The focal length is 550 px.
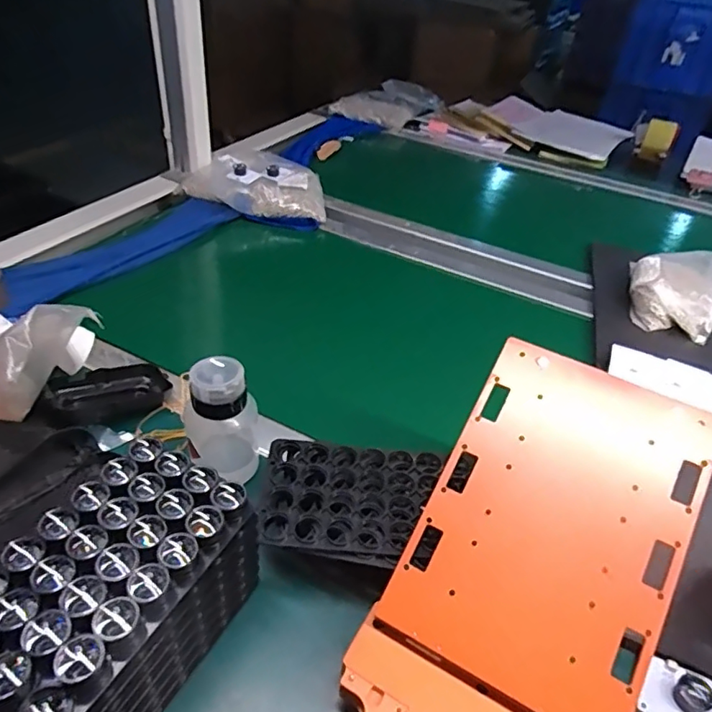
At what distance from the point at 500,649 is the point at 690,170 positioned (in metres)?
1.150

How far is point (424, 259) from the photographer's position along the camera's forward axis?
85.9 centimetres

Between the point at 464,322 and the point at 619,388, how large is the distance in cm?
46.7

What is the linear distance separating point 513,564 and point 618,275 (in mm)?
613

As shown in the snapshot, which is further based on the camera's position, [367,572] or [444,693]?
[367,572]

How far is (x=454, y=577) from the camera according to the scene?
14.41 inches

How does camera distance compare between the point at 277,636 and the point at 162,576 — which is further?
the point at 277,636

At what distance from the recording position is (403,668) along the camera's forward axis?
0.352 metres

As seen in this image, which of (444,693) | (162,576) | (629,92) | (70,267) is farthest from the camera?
(629,92)

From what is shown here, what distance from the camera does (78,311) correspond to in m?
0.471

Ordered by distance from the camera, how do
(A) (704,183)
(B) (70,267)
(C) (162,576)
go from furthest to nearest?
(A) (704,183) → (B) (70,267) → (C) (162,576)

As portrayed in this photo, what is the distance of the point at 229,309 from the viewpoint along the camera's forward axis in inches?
36.54

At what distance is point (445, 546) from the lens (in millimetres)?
375

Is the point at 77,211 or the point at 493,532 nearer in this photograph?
the point at 493,532

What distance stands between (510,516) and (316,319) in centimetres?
61.2

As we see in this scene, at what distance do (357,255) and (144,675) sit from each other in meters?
0.707

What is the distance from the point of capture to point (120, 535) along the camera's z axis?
316 millimetres

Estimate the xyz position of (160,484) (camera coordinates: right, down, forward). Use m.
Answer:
(-0.127, 0.083, 0.349)

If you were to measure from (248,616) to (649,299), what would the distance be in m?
0.638

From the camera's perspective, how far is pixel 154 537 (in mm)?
318

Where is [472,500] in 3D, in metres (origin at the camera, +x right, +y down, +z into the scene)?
(0.083, 0.103, 0.388)

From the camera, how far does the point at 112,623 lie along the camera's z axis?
0.277m

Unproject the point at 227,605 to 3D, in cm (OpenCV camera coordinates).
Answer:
(-9.3, 18.1, 38.8)
